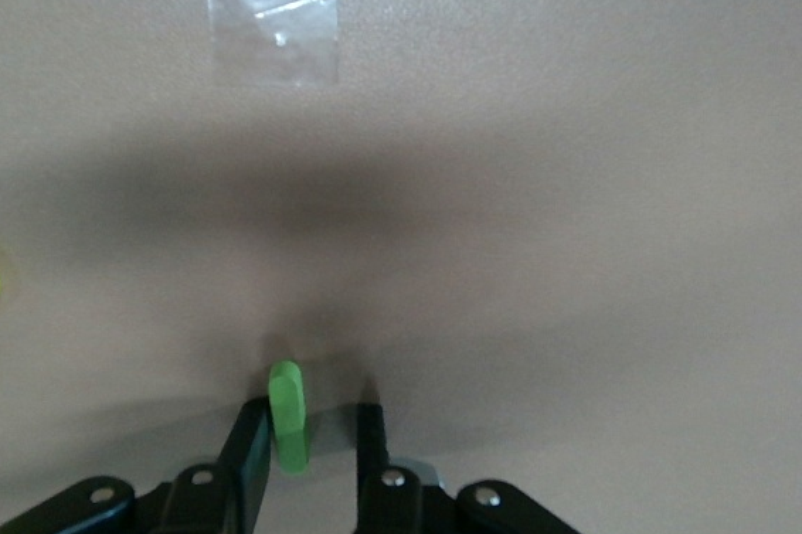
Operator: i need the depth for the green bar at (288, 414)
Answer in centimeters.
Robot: The depth is 14.8 centimeters.
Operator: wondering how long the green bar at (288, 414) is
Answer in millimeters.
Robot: Best guess, 33 millimeters.
